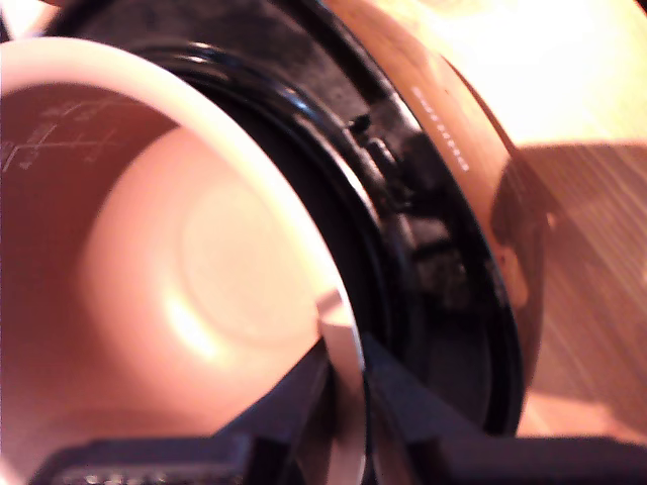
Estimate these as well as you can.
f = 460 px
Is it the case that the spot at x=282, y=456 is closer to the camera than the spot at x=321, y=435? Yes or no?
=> Yes.
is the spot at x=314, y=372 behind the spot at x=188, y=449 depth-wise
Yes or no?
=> Yes.
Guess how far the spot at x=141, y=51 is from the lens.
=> 14.9 cm.
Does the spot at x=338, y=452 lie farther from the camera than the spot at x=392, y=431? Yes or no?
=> Yes.
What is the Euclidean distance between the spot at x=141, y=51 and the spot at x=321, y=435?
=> 12.9 cm.
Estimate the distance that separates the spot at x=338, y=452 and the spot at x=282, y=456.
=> 4.4 cm.
